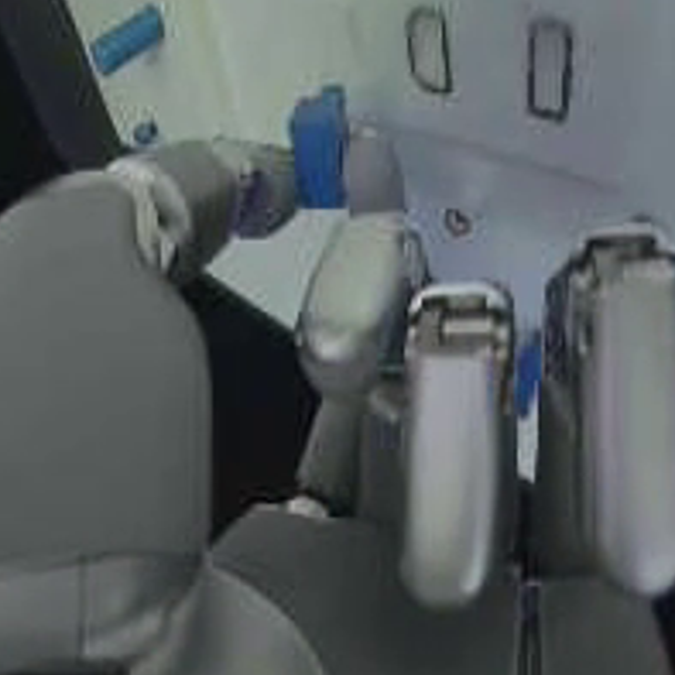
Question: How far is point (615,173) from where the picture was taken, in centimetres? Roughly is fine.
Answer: It's roughly 11 centimetres from the lens.

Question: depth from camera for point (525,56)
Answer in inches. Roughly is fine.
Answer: I'd estimate 4 inches.

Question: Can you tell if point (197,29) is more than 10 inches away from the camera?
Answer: No

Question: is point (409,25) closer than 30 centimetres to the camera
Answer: Yes

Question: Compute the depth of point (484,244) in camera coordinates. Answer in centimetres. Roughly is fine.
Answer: It's 17 centimetres away.

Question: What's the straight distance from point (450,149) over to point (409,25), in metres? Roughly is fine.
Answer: approx 0.04 metres

